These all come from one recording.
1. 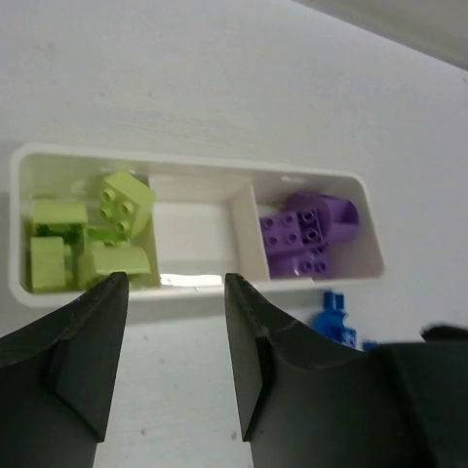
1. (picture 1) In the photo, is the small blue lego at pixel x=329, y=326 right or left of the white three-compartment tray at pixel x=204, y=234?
right
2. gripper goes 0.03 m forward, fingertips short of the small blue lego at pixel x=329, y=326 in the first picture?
yep
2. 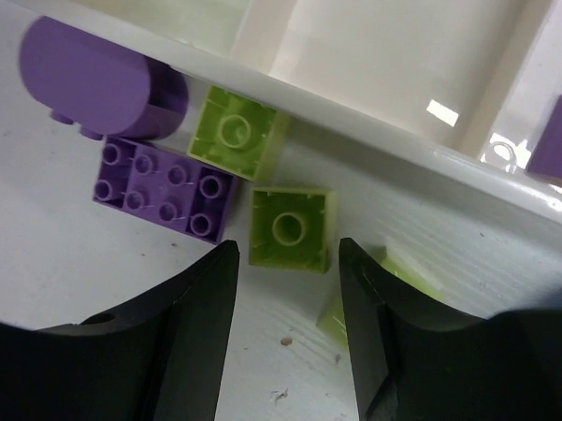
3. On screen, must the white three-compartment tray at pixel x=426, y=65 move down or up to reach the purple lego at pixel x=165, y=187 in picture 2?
down
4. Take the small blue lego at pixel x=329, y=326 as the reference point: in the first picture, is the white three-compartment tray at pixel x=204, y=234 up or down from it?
up
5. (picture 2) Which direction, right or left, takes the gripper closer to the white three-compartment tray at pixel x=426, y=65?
right
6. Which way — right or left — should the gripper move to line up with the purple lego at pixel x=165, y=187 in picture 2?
left
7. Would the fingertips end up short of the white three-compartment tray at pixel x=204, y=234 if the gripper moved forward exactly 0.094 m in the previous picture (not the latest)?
yep
